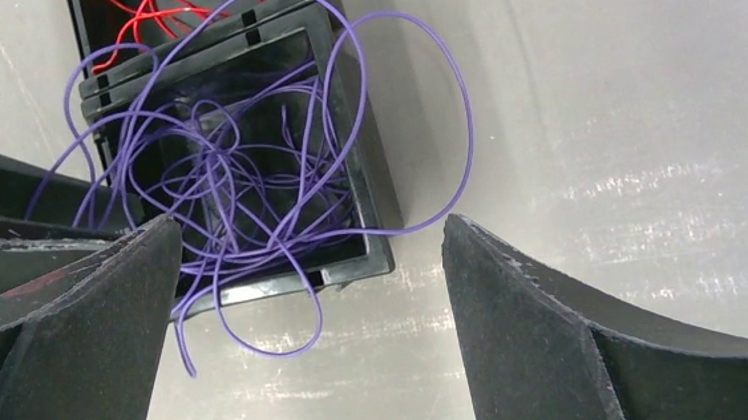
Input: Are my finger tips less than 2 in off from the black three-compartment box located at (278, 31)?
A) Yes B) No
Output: B
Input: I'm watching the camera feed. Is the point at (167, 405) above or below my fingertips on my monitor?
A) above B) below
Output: B
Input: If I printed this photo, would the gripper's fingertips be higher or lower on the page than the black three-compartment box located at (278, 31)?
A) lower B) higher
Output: A
